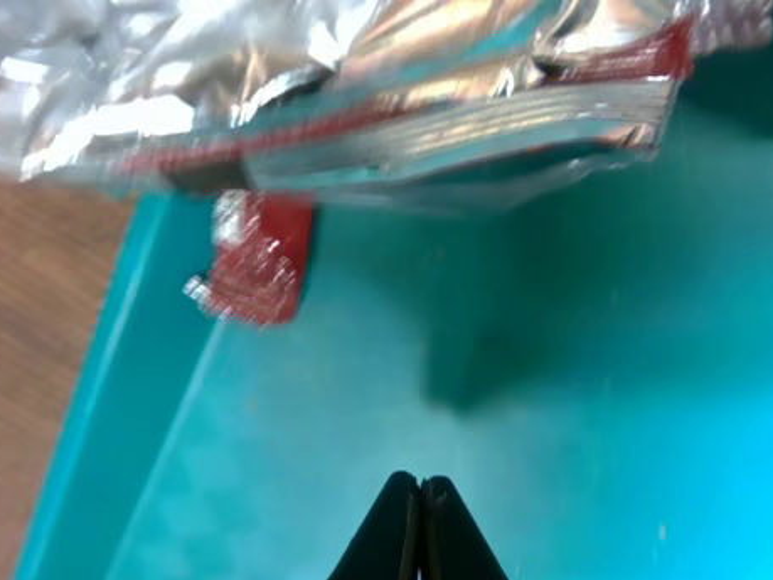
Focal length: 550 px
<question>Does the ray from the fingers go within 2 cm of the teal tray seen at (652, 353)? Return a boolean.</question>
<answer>false</answer>
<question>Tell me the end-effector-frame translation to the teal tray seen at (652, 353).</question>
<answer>right 4.2 cm, up 2.2 cm, forward 1.3 cm</answer>
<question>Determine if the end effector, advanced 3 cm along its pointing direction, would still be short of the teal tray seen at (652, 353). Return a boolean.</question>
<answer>false</answer>
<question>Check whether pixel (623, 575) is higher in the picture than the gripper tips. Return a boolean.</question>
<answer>false</answer>
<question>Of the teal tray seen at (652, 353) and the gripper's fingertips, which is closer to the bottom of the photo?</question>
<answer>the gripper's fingertips</answer>
